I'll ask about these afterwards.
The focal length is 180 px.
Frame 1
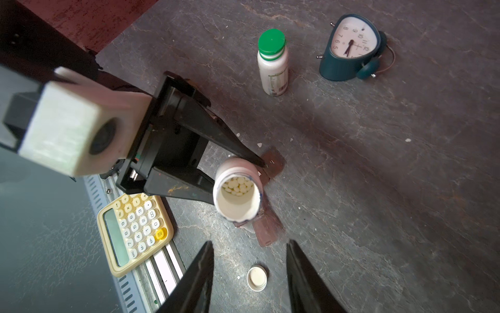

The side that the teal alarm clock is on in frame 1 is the right.
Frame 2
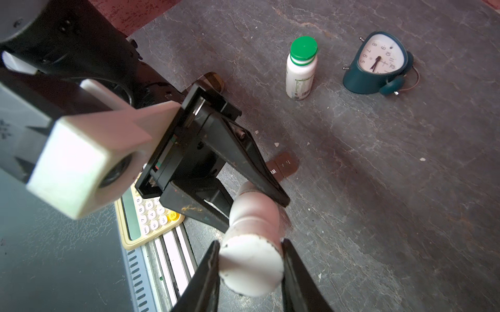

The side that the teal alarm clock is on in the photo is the right.
